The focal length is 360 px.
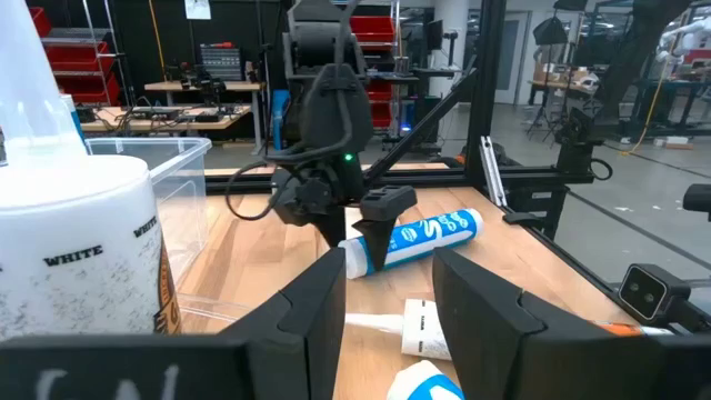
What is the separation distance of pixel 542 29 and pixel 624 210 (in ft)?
9.771

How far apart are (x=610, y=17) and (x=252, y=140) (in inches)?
181.33

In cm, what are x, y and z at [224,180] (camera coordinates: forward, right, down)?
(74.9, -27.8, -4.7)

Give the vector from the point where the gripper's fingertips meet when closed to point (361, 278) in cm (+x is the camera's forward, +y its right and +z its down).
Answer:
(34.2, -0.6, 7.5)

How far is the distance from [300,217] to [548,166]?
679 mm

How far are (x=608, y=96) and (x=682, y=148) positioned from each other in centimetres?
464.6

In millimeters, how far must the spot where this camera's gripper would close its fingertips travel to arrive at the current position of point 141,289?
84

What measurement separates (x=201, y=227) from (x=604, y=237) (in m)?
2.576

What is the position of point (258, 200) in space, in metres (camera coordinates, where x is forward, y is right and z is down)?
(0.691, -0.192, -0.005)

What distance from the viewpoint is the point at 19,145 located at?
10.1 cm

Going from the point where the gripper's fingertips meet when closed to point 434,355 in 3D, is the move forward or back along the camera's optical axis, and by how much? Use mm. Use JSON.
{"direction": "forward", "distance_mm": 204}

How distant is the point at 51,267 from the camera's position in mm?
101

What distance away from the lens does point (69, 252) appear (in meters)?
0.101

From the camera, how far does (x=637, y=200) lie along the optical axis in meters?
2.916

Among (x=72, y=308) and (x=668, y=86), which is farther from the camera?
(x=668, y=86)

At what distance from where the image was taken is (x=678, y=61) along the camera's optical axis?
145.14 inches

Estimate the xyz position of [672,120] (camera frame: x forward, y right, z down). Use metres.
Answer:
(3.900, 3.444, -0.907)

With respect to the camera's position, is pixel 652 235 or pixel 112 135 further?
pixel 652 235

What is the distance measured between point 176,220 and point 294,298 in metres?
0.414

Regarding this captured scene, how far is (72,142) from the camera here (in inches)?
4.33

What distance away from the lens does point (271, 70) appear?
432.6 centimetres

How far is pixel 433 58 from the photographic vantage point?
3.928 meters

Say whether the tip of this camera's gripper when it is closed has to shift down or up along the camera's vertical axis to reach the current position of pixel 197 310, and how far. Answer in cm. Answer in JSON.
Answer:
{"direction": "down", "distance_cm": 9.8}

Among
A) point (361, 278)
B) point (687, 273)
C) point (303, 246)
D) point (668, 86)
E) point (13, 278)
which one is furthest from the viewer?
point (668, 86)

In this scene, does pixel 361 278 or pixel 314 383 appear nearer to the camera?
pixel 314 383

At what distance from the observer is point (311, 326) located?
0.201 ft

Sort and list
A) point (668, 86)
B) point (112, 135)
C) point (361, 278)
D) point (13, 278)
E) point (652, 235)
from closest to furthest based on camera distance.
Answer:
1. point (13, 278)
2. point (361, 278)
3. point (112, 135)
4. point (652, 235)
5. point (668, 86)
